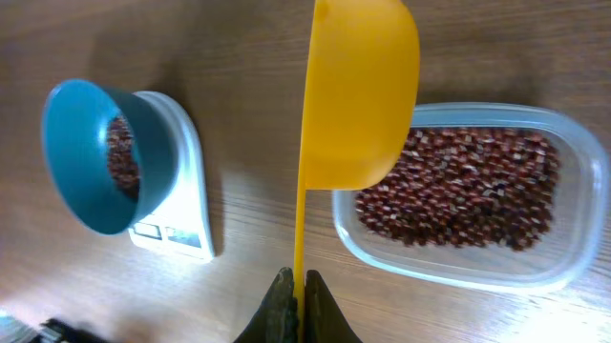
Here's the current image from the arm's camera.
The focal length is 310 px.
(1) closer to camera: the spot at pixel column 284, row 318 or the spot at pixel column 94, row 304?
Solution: The spot at pixel column 284, row 318
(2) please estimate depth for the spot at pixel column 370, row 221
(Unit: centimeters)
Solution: About 25.4 cm
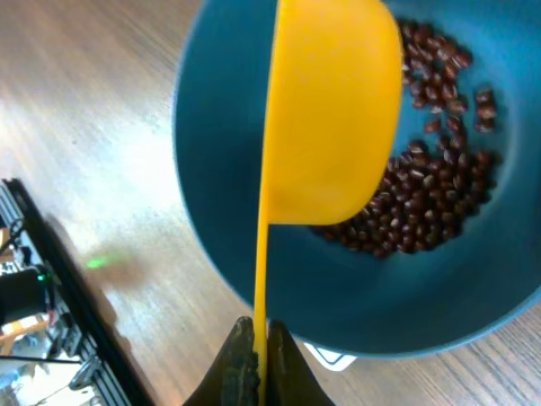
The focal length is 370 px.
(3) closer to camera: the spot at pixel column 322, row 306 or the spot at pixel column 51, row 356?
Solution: The spot at pixel column 322, row 306
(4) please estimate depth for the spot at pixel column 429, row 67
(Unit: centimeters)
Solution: About 16.5 cm
